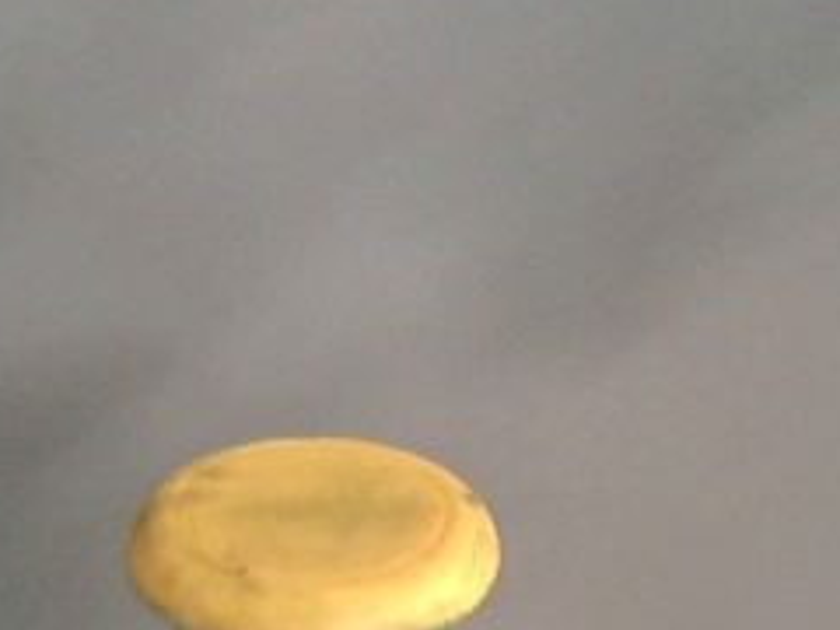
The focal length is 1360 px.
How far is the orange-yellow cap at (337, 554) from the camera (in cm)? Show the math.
Physical size: about 3.9 cm
Edges: (127, 554), (498, 554)
Size in pixels = 498 - 127 = 371 px
Distance from the camera = focal length * physical size / size in pixels = 1360 * 3.9 / 371 = 14.3 cm
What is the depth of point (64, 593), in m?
0.28
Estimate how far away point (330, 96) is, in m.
0.26
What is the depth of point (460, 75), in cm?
25.9
